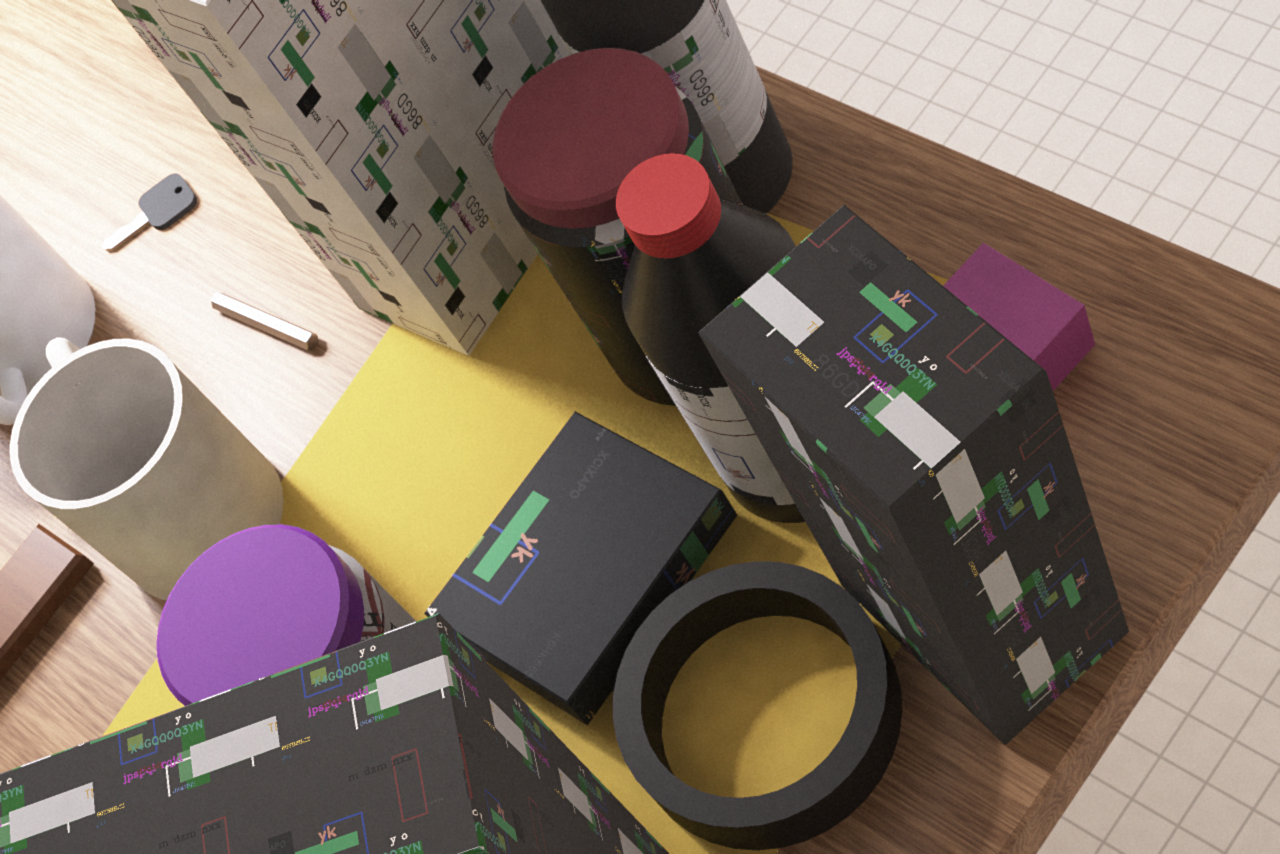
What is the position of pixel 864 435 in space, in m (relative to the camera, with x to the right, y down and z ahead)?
(0.061, 0.002, 0.588)

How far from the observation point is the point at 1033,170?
1.932m

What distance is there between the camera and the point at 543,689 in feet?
2.502

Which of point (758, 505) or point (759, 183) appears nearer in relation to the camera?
point (758, 505)

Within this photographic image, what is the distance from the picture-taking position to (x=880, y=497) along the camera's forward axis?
0.577m

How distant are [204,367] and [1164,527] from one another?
0.406 meters

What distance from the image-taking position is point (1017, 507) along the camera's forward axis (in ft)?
2.033

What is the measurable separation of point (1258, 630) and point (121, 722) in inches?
41.97

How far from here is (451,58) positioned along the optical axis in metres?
0.796

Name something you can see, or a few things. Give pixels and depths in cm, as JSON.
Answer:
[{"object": "mug", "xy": [114, 438], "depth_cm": 86.2}]

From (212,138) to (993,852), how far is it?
0.491 m

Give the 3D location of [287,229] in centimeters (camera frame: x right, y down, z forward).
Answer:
(-15.2, -8.5, 93.6)

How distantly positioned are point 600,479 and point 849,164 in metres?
0.169

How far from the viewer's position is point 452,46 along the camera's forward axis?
2.605 ft

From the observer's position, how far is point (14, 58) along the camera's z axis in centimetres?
104.7

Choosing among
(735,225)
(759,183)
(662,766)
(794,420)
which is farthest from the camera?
(759,183)

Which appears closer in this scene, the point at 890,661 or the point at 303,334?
the point at 890,661

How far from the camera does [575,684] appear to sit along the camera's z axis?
0.758 m
